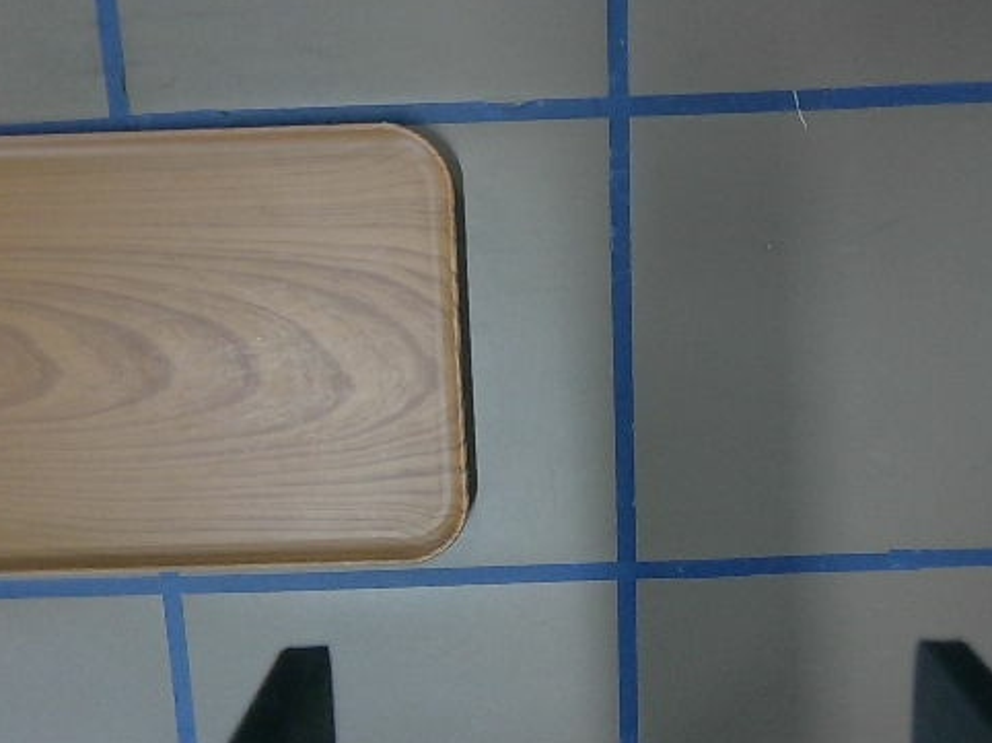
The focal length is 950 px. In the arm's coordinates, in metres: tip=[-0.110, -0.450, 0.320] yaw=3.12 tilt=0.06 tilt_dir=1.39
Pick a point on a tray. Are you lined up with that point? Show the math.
Tray: pixel (169, 350)
Spot straight below the gripper: (574, 330)
Error right in the image ≈ -0.204 m
Error up in the image ≈ -0.009 m
Image right, in the arm's axes = (cos(yaw), sin(yaw)) = (cos(3.12), sin(3.12)) = (-1.000, 0.022)
Image up, in the arm's axes = (-sin(yaw), cos(yaw)) = (-0.022, -1.000)
Move = error right * image right + error up * image up = -0.204 * (-1.000, 0.022) + (-0.009) * (-0.022, -1.000) = (0.204, 0.005) m
Target = tip + move = (-0.110, -0.450) + (0.204, 0.005) = (0.094, -0.445) m
Distance to move = sqrt(0.204^2 + 0.005^2) = 0.204 m
Lined up (within 0.02 m)? 0.204 >= 0.02, so no
